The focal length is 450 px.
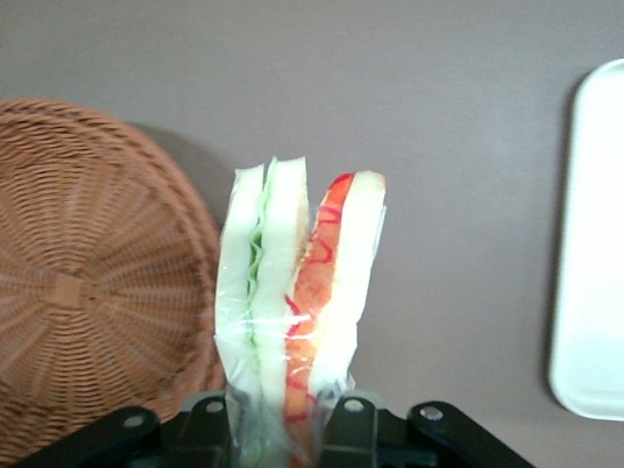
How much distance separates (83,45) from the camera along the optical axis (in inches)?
14.47

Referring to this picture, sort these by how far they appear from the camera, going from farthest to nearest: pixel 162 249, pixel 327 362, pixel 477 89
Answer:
pixel 162 249
pixel 477 89
pixel 327 362

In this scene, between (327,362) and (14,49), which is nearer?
(327,362)

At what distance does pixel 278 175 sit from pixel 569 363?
30.5 centimetres

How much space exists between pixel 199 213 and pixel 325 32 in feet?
0.56

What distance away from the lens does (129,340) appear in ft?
1.22

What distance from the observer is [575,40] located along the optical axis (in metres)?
0.32

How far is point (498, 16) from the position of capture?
0.33 meters

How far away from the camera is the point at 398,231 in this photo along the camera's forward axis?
1.153 ft

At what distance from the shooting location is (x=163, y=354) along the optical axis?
1.209ft

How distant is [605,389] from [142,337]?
36.4 cm

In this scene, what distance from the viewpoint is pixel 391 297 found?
14.07 inches

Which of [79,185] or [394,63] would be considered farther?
[79,185]

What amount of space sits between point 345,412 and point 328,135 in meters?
0.27

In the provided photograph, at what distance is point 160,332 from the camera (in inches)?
14.45

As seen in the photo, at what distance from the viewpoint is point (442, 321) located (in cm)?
35.4

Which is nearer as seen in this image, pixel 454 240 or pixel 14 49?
pixel 454 240

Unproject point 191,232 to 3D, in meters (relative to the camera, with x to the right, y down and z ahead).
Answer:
(-0.081, -0.001, 0.306)

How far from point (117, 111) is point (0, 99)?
10.4 centimetres

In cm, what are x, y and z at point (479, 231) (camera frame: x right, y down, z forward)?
(12.8, -0.2, 34.3)

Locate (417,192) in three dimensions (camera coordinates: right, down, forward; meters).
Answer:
(0.081, -0.032, 0.347)

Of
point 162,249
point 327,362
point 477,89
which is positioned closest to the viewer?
point 327,362

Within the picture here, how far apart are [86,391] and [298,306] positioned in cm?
33.2
